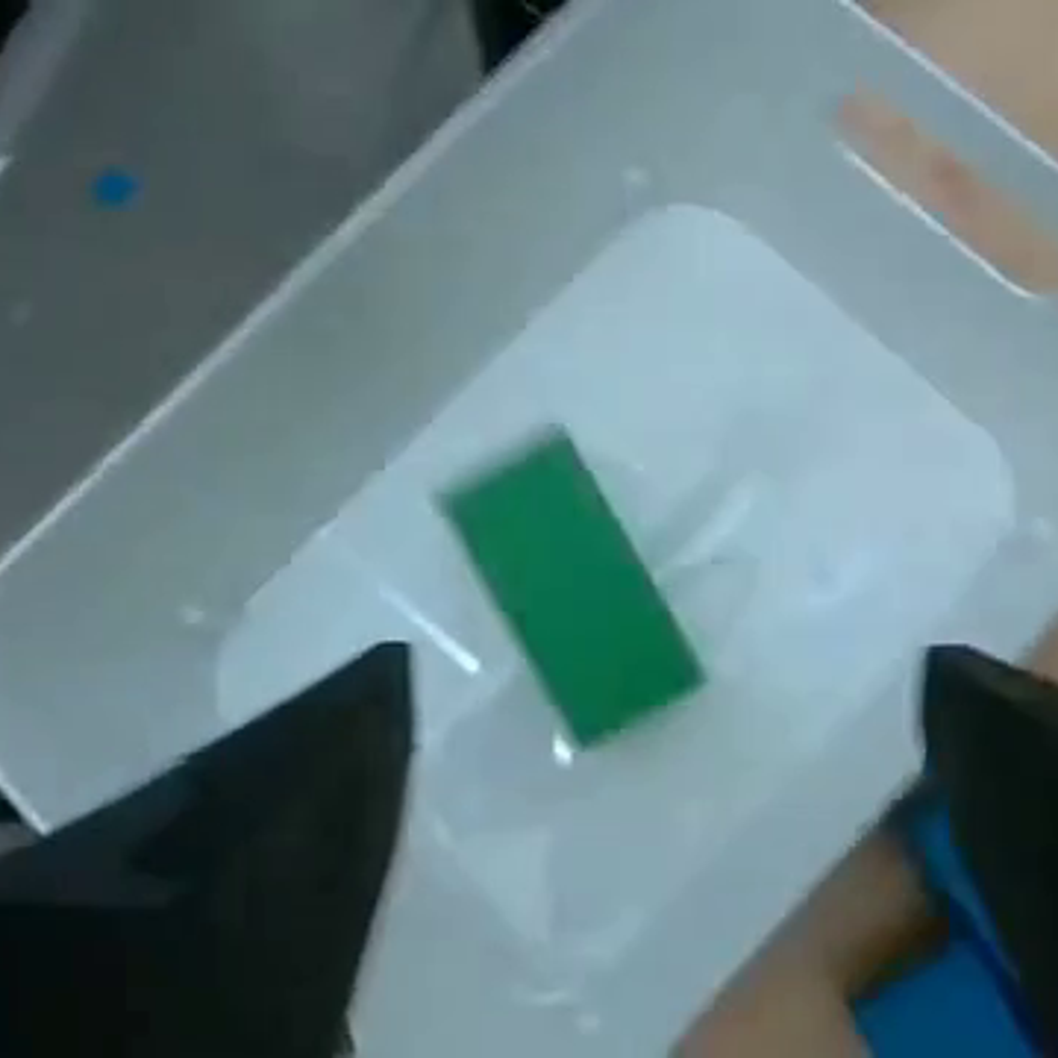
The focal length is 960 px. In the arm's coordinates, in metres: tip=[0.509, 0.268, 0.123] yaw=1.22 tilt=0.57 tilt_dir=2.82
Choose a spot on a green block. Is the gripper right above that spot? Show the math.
Green block: at (609, 650)
Where the gripper would land: (638, 728)
Gap right in the picture: about -0.006 m
Gap up in the picture: about 0.016 m
Picture right, in the arm's axes = (cos(yaw), sin(yaw)) = (cos(1.22), sin(1.22)) = (0.344, 0.939)
Picture up, in the arm's axes = (-sin(yaw), cos(yaw)) = (-0.939, 0.344)
Move = gap right * picture right + gap up * picture up = -0.006 * (0.344, 0.939) + 0.016 * (-0.939, 0.344) = (-0.017, 0.000) m
New position = tip + move = (0.509, 0.268) + (-0.017, 0.000) = (0.492, 0.268) m
Length of the move = sqrt((-0.017)^2 + 0.000^2) = 0.017 m
Lined up (within 0.02 m)? 0.017 < 0.02, so yes
